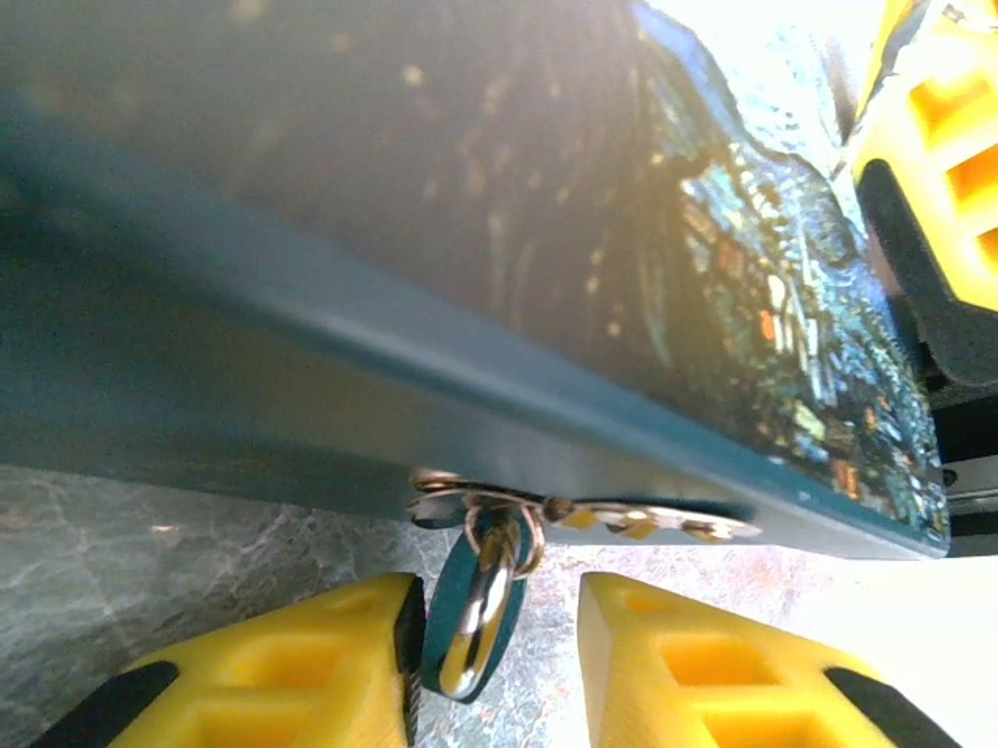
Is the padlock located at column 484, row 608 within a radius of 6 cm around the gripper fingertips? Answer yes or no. yes
